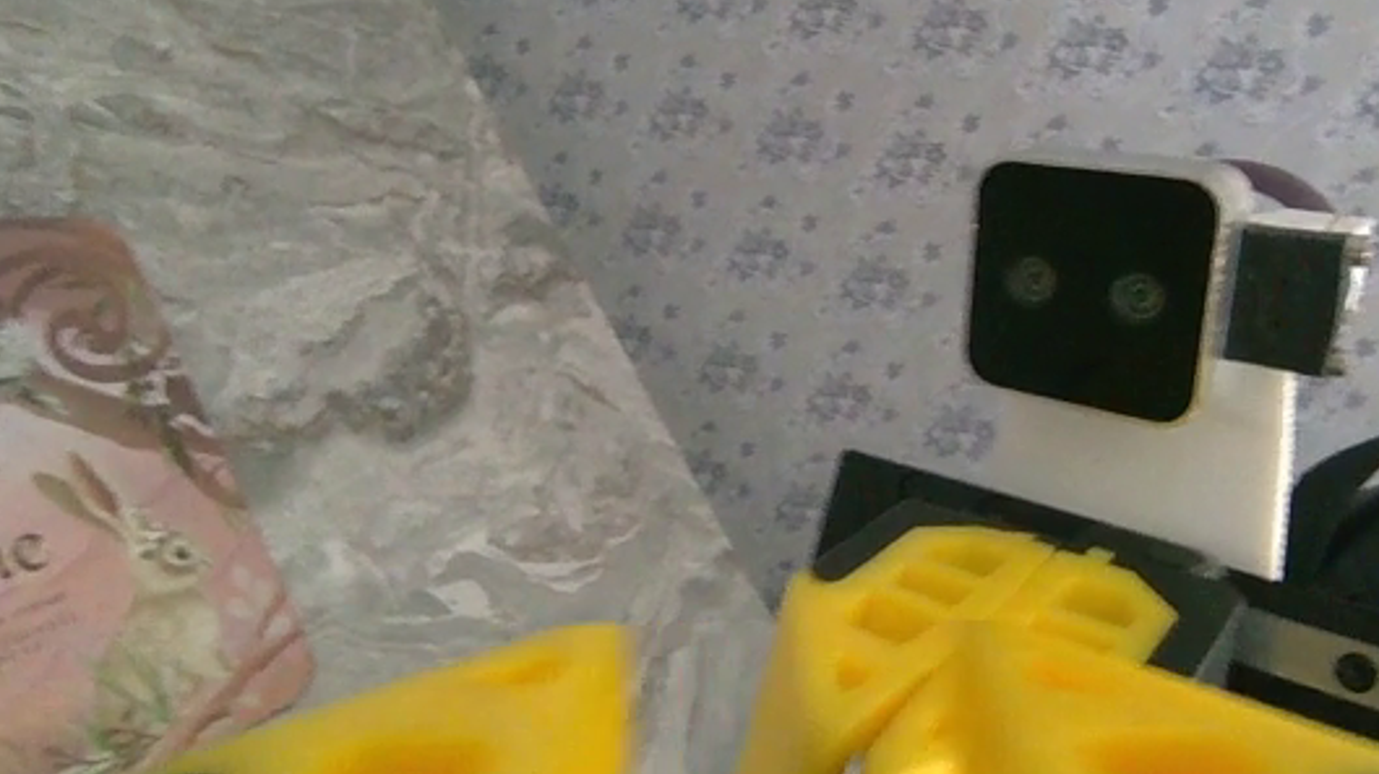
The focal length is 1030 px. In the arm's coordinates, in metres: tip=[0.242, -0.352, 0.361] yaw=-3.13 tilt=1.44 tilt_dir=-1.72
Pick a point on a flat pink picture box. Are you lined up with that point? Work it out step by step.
Flat pink picture box: pixel (87, 569)
Going straight down, the gripper lands: below the image
Gap right in the image ≈ -0.007 m
Gap up in the image ≈ 0.128 m
Image right, in the arm's axes = (cos(yaw), sin(yaw)) = (cos(-3.13), sin(-3.13)) = (-1.000, -0.012)
Image up, in the arm's axes = (-sin(yaw), cos(yaw)) = (0.012, -1.000)
Move = gap right · image right + gap up · image up = -0.007 · (-1.000, -0.012) + 0.128 · (0.012, -1.000) = (0.009, -0.128) m
New position = tip + move = (0.242, -0.352) + (0.009, -0.128) = (0.251, -0.480) m
Distance to move = √(0.009² + (-0.128)²) = 0.128 m
Lined up (within 0.02 m)? 0.128 ≥ 0.02, so no
